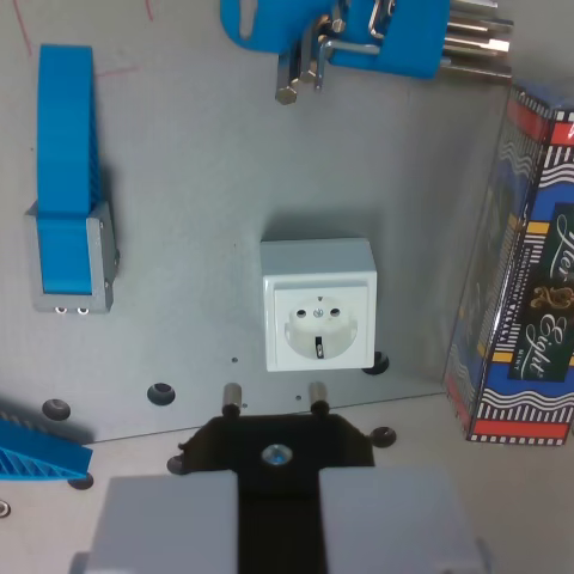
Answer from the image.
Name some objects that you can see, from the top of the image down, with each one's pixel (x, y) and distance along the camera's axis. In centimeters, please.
1. blue plastic gripper finger: [68, 183]; 37.4 cm
2. white power socket: [319, 295]; 38.7 cm

